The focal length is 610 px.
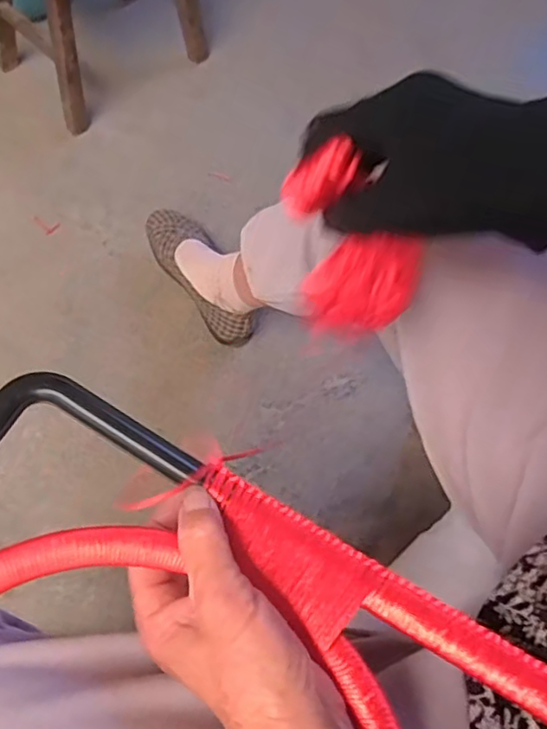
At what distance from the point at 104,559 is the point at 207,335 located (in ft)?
2.248

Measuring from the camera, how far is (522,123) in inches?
13.42

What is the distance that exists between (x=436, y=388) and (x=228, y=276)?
0.444 m

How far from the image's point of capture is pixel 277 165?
3.792 feet

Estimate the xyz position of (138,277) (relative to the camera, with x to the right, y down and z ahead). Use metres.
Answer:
(-0.225, -0.137, 0.996)

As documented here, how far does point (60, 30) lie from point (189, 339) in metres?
0.530

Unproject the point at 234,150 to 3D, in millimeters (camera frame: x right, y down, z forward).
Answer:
(-79, -367, 1124)

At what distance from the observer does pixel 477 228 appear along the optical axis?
1.140ft

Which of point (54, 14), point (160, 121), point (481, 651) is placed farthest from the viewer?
point (160, 121)

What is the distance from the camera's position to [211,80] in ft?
3.891

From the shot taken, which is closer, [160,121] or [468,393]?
[468,393]

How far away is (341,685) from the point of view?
278 mm

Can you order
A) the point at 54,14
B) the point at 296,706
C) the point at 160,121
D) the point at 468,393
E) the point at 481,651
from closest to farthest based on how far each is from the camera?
the point at 296,706 < the point at 481,651 < the point at 468,393 < the point at 54,14 < the point at 160,121

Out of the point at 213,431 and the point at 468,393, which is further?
the point at 213,431

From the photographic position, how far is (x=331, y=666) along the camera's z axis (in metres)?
0.281

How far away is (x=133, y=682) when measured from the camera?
0.281 metres

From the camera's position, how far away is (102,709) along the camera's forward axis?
0.264 metres

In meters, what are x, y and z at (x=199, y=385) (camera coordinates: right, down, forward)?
(-0.116, 0.035, 0.911)

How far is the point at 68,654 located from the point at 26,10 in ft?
3.763

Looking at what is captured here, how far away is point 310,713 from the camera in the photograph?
0.240 m

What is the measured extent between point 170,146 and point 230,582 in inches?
38.56

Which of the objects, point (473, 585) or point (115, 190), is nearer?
point (473, 585)

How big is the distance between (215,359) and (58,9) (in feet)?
1.952
